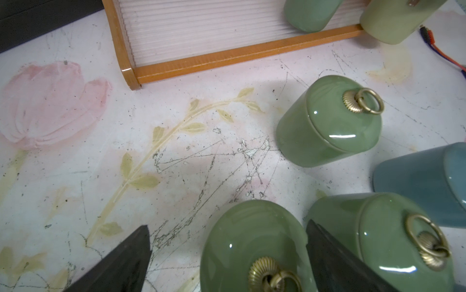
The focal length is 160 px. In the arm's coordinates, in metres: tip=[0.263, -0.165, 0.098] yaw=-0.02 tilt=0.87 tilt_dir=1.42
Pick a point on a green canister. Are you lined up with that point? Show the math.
Green canister: pixel (252, 243)
Going straight down, the gripper lands at: (228, 233)
Offset right in the image: about 0.014 m
Offset up in the image: about -0.005 m
Image right, in the arm's axes = (cos(yaw), sin(yaw)) = (cos(-0.02), sin(-0.02)) = (1.000, -0.020)
Image up, in the arm's axes = (-sin(yaw), cos(yaw)) = (0.020, 1.000)
Move = offset right * image right + offset up * image up = 0.014 * (1.000, -0.020) + (-0.005) * (0.020, 1.000) = (0.014, -0.005) m
Goal = tip + move = (0.263, -0.165) + (0.014, -0.005) = (0.277, -0.170) m
Distance to move = sqrt(0.014^2 + (-0.005)^2) = 0.015 m
Lined up (within 0.02 m)? 0.015 < 0.02, so yes
